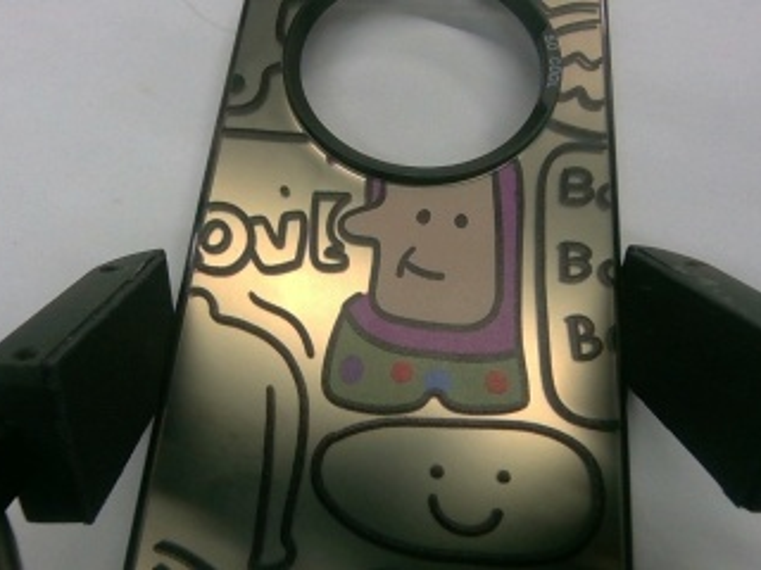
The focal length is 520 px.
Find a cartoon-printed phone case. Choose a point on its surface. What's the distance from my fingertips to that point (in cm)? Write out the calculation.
Where the fingertips would meet: at (396, 314), depth ≈ 11.2 cm
Cartoon-printed phone case: at (388, 433), depth ≈ 7.6 cm
Forward = object depth - fingertip depth = 7.6 - 11.2 = -3.6 cm
Right of the fingertips ≈ -0.4 cm
Down from the fingertips ≈ 1.5 cm
Distance = √(forward² + right² + down²) = √((-3.6)² + (-0.4)² + 1.5²) = 3.9 cm
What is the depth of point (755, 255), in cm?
10.5
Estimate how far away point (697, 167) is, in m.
0.11
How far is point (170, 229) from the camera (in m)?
0.11
